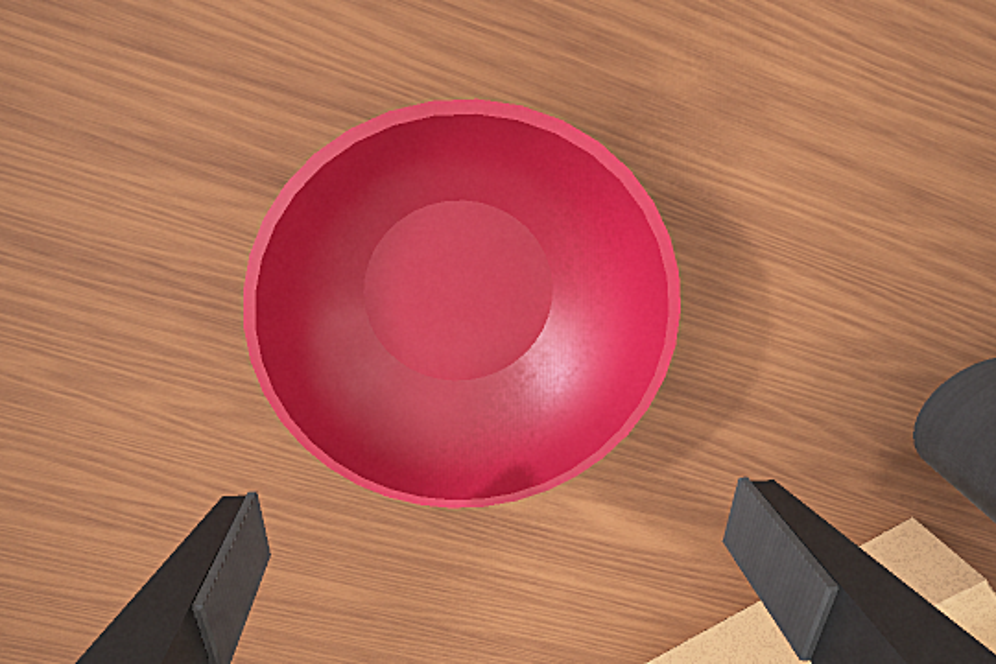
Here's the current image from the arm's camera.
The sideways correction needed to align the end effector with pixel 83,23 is 0.107 meters to the left.
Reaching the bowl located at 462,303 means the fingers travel 0.005 meters to the left, 0.021 meters up and 0.071 meters forward.
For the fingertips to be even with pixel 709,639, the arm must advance 0.066 meters.
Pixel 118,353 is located 0.143 meters from the end effector's fingertips.
